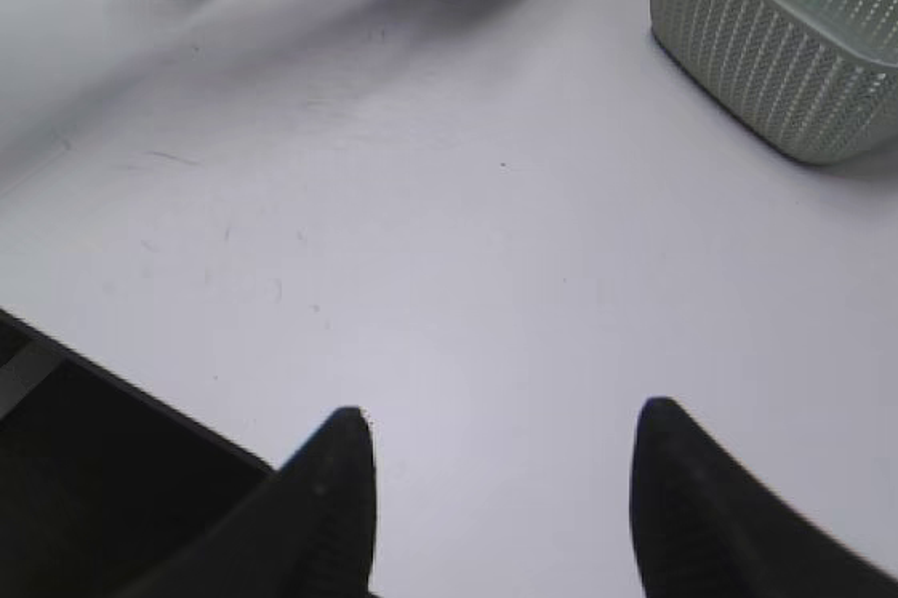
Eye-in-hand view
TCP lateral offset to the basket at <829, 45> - 17.8 centimeters to the right
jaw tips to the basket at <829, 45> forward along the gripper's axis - 33.5 centimeters
